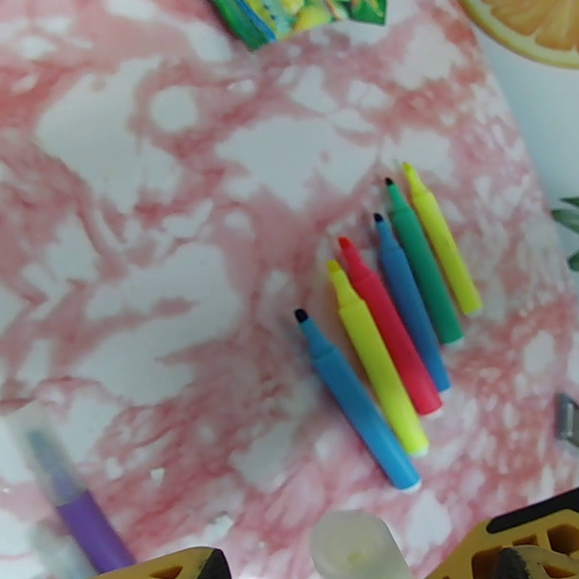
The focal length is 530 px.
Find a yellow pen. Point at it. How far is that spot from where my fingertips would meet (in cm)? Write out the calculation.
Where the fingertips would meet: pixel (332, 557), depth ≈ 9.2 cm
Yellow pen: pixel (359, 324), depth ≈ 27.9 cm
Forward = object depth - fingertip depth = 27.9 - 9.2 = 18.7 cm
Right of the fingertips ≈ 0.5 cm
Down from the fingertips ≈ -4.2 cm
Distance = √(forward² + right² + down²) = √(18.7² + 0.5² + (-4.2)²) = 19.2 cm
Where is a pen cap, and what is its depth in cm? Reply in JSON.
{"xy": [355, 554], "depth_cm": 8.5}
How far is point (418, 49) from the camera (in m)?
0.438
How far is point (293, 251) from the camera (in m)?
0.270
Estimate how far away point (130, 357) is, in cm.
19.1
